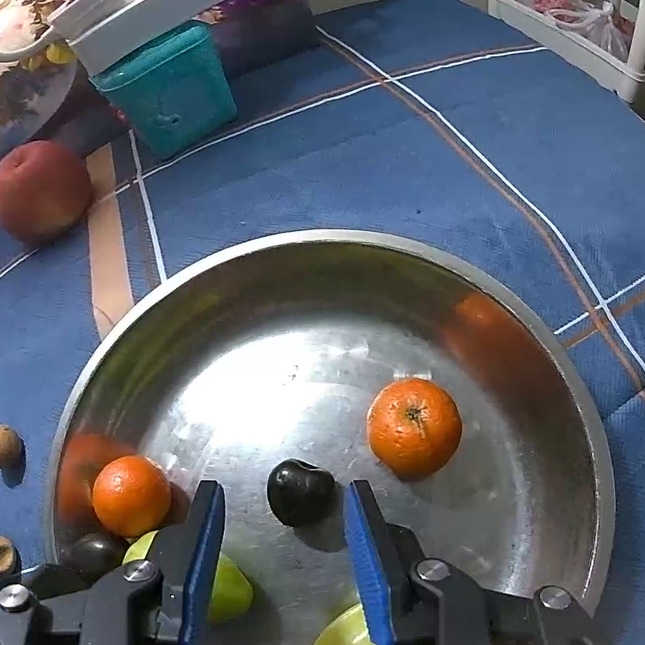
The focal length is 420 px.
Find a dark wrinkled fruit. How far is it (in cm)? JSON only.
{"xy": [299, 487], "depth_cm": 15.2}
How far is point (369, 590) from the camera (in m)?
0.08
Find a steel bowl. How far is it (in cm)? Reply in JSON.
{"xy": [261, 355], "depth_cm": 19.3}
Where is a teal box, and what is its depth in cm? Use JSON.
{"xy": [170, 87], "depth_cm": 21.2}
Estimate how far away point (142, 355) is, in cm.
18.6
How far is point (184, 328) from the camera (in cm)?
18.9
